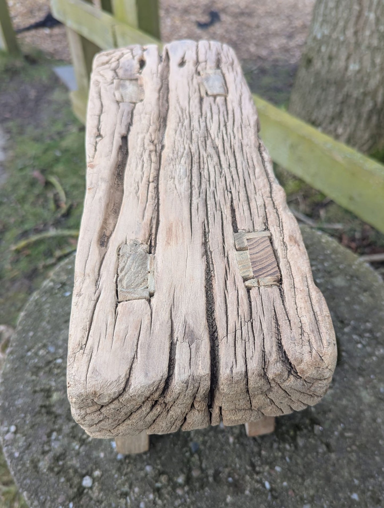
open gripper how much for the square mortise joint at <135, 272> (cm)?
2.6 cm
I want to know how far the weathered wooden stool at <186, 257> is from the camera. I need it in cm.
39.0 cm
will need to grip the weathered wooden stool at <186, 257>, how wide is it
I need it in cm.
16.7 cm
